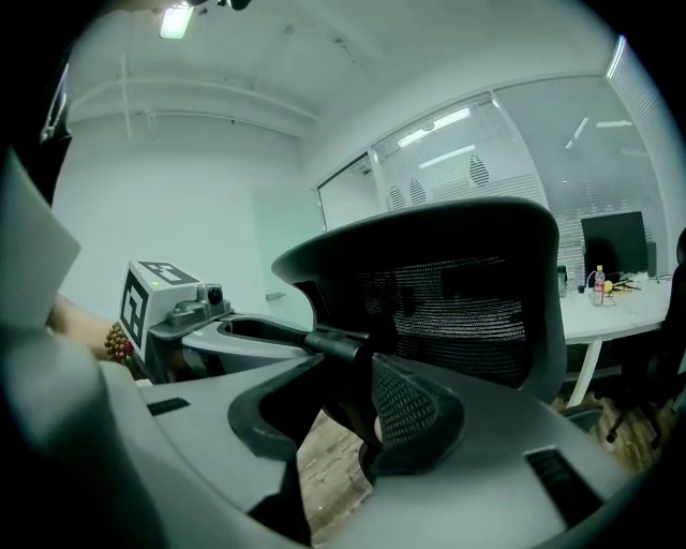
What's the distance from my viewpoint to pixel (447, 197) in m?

1.14 meters

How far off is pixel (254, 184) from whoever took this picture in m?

1.71 meters

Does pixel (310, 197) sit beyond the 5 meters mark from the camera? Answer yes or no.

No

